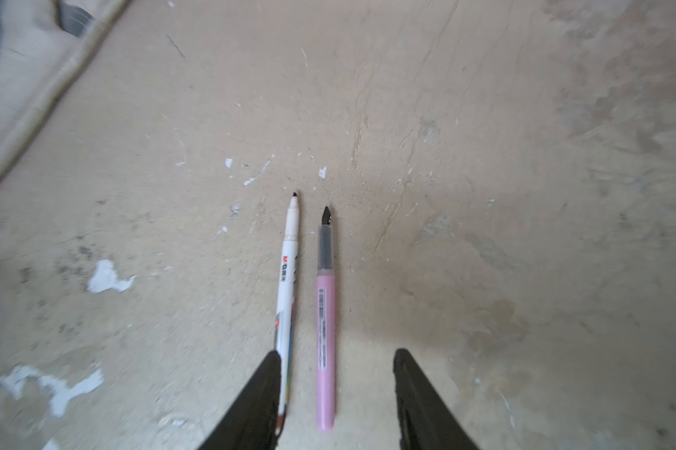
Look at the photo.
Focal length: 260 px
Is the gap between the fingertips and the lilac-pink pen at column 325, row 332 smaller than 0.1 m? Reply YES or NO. YES
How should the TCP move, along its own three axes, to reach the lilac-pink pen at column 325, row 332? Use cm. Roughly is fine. Move the gripper 1 cm to the left, 4 cm down and 5 cm forward.
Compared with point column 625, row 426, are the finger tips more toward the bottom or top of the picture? The finger tips are nearer the top of the picture than point column 625, row 426.
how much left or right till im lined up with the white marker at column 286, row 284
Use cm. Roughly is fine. Estimate: 3 cm to the left.
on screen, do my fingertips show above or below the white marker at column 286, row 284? In the image, the fingertips are below the white marker at column 286, row 284.
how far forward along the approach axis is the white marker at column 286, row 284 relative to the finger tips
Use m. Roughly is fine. Estimated 0.07 m.
